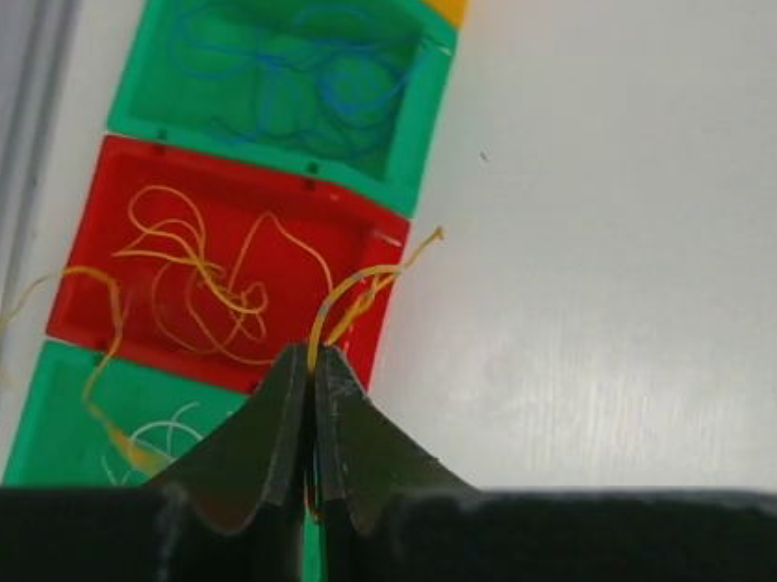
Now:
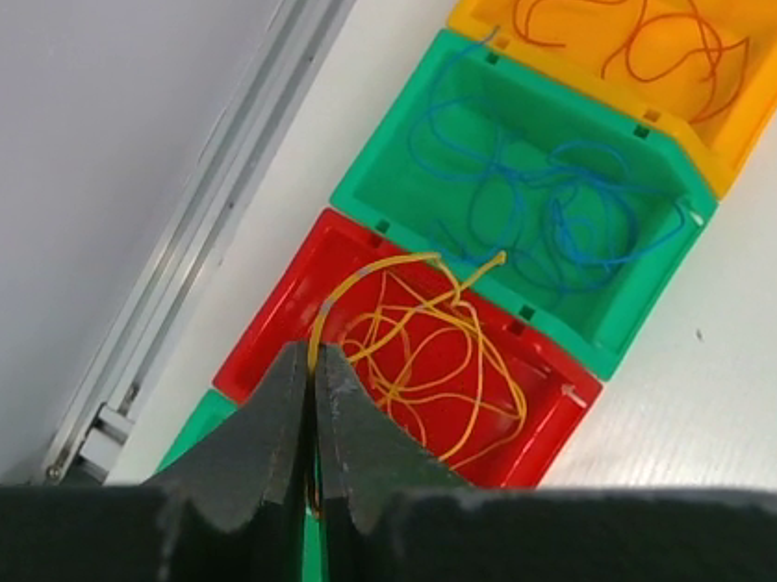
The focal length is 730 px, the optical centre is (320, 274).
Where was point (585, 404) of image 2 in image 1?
[399, 243]
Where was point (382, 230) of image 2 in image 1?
[163, 138]
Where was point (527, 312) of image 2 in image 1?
[313, 167]
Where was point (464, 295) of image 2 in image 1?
[251, 172]
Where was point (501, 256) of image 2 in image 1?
[291, 141]
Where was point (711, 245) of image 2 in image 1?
[464, 71]
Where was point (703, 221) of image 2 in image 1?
[450, 51]
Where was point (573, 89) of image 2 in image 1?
out of view
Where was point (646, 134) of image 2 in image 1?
out of view
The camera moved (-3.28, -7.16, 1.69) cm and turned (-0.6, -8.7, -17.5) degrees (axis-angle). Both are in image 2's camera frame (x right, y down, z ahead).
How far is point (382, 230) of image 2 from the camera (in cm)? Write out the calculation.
Match in image 1: (163, 138)
Lens distortion: small
Without the rotation = (163, 138) rotated by (0.6, 8.7, 17.5) degrees = (323, 109)
Parallax in y = 109 - 230 = -121 px
Pixels from centre = 109 - 274 = -165 px
Depth = (focal length * move down - pixels from centre * move ahead) / parallax = (730 * (-7.16) - (-165) * 1.69) / (-121) = (-5226.8 - (-278.85)) / (-121) = -4947.95 / (-121) = 40.9 cm
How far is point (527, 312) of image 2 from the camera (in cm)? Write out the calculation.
Match in image 1: (313, 167)
Lens distortion: small
Without the rotation = (313, 167) rotated by (0.6, 8.7, 17.5) degrees = (457, 178)
Parallax in y = 178 - 312 = -134 px
Pixels from centre = 178 - 274 = -96 px
Depth = (focal length * move down - pixels from centre * move ahead) / parallax = (730 * (-7.16) - (-96) * 1.69) / (-134) = (-5226.8 - (-162.24)) / (-134) = -5064.56 / (-134) = 37.8 cm
